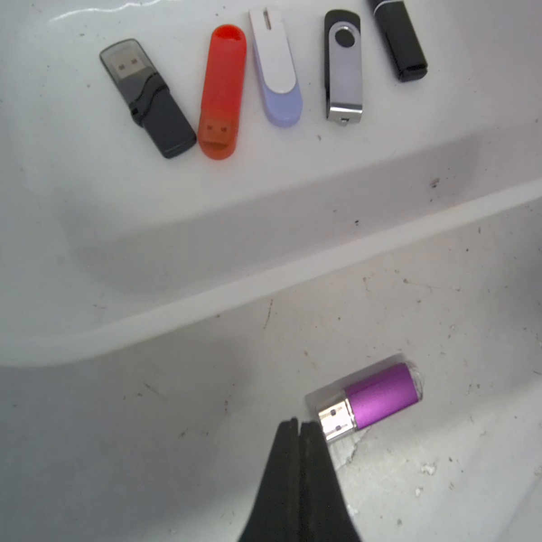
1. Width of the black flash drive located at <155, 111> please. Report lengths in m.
About 0.020 metres.
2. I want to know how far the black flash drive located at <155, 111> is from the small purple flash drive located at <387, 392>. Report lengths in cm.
Roughly 15.8 centimetres in a straight line.
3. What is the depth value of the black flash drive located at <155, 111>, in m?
0.138 metres from the camera.
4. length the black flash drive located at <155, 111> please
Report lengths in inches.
That's around 2.3 inches.
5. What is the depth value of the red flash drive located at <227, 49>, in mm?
That's 148 millimetres.
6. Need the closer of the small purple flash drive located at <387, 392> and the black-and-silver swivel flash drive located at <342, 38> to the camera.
The small purple flash drive, by the look of it.
